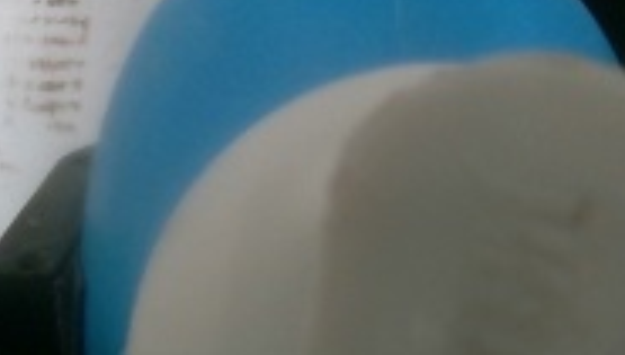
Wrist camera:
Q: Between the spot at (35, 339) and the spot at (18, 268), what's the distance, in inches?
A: Roughly 0.3 in.
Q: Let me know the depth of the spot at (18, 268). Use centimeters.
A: It's 7.6 cm away.
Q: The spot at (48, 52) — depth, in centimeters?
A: Looks like 37.4 cm.
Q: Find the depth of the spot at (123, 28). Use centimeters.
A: 37.4 cm from the camera.
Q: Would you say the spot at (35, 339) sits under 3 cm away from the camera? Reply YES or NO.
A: NO
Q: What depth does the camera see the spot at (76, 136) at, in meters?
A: 0.378 m.
